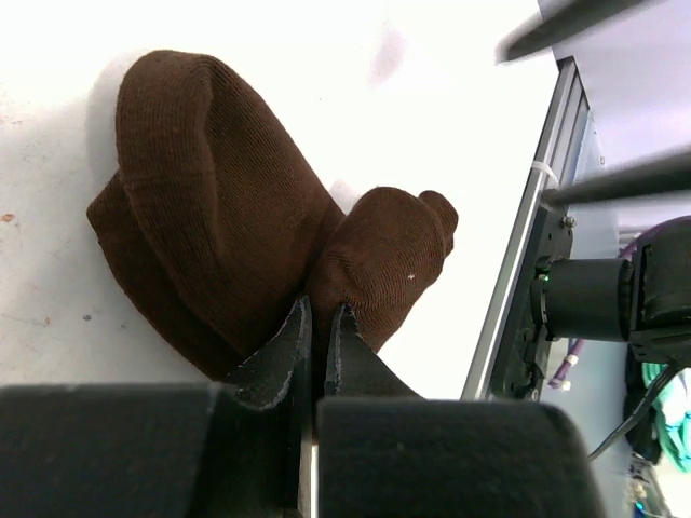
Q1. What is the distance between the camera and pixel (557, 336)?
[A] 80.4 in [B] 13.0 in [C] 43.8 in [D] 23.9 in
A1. [B]

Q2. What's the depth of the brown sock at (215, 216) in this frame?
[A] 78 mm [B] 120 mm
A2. [B]

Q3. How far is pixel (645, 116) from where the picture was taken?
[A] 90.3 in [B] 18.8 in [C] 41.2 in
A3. [B]

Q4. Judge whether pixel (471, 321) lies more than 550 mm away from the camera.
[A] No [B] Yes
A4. [A]

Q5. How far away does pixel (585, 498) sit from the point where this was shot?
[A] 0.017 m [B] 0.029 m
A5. [B]

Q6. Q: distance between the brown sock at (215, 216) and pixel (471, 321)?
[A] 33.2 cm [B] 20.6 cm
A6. [B]

